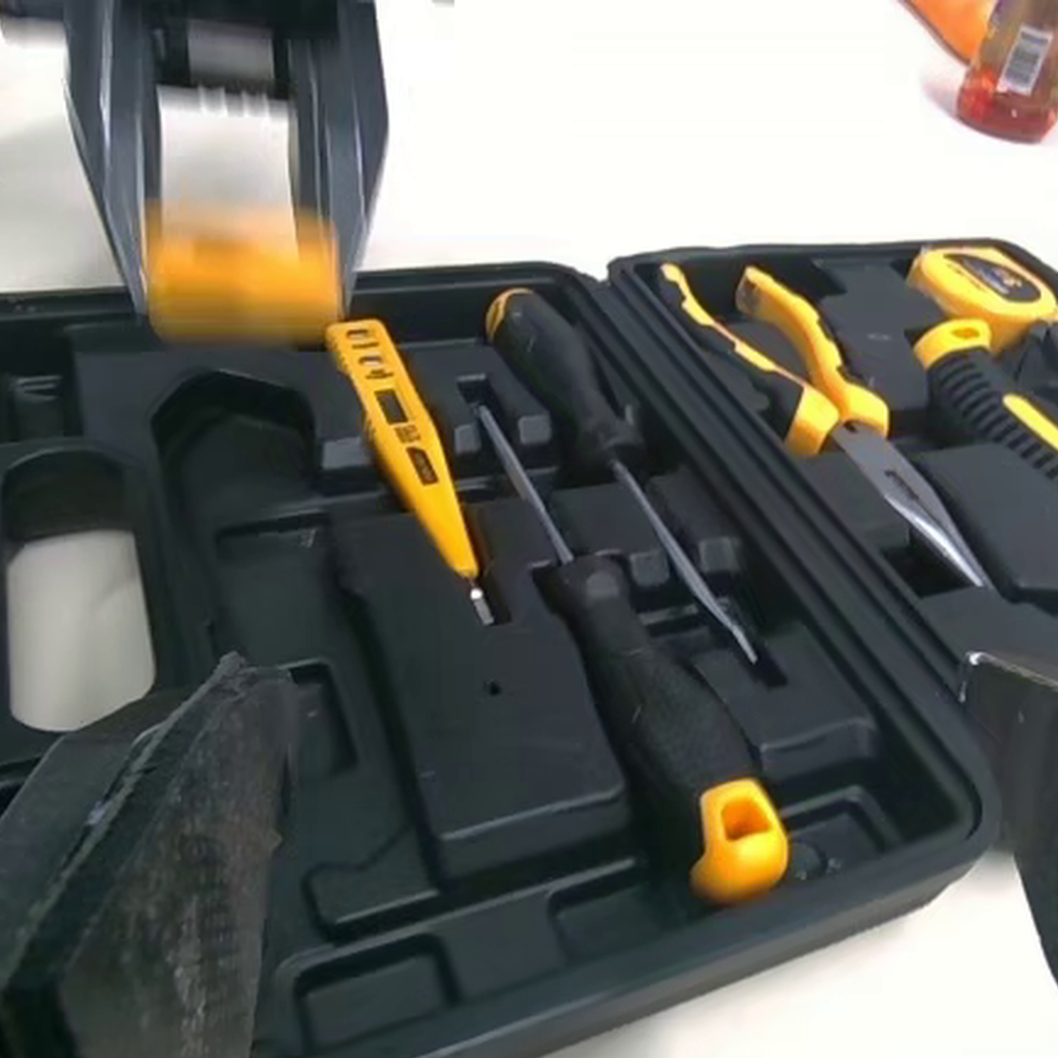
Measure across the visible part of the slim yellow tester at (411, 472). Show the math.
Actual size ≈ 1.6 cm
Opposite edges: (391, 483), (443, 457)
Size in pixels = √((443 − 391)² + (483 − 457)²) = 58 px
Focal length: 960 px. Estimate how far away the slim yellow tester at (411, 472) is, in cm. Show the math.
Depth = focal length × actual size ÷ size in pixels = 960 × 1.6 ÷ 58 = 26.5 cm
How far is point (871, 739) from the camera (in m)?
0.208
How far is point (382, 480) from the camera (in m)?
0.251
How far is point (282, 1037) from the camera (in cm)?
15.6
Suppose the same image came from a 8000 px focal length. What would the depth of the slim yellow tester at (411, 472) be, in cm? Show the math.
Depth = focal length × actual size ÷ size in pixels = 8000 × 1.6 ÷ 58 = 220.7 cm
